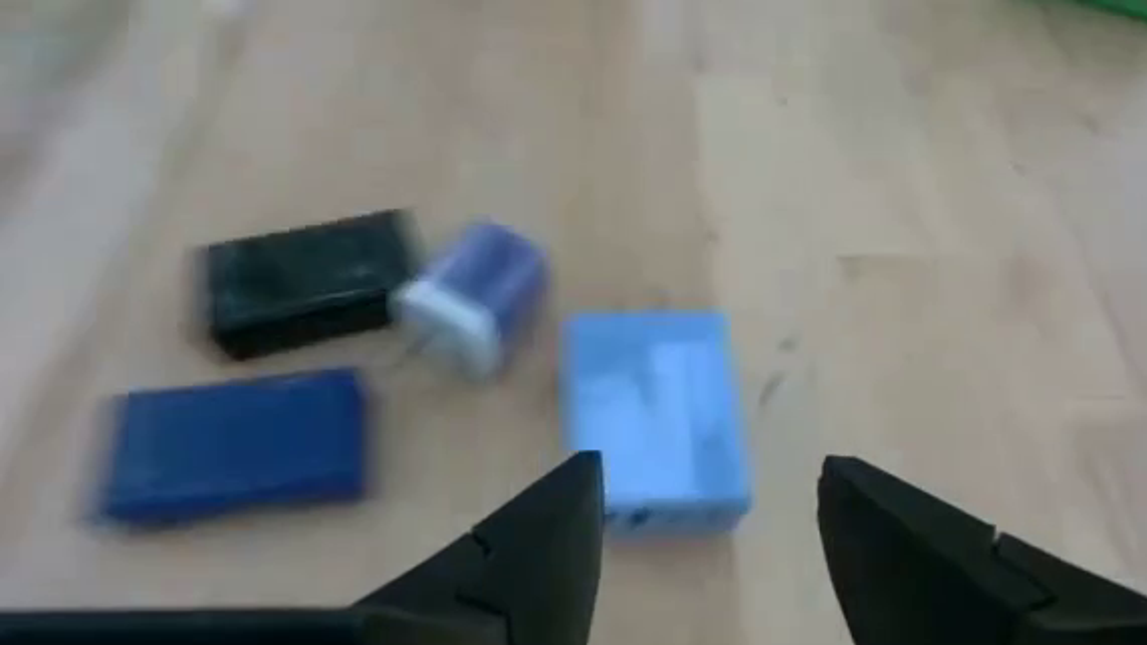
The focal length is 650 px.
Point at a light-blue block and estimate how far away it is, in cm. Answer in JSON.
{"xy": [649, 374], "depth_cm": 16.1}
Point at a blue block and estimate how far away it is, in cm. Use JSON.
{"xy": [230, 445], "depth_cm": 15.5}
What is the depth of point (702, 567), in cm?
16.5
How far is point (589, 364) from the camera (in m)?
0.162
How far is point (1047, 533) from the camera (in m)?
0.177
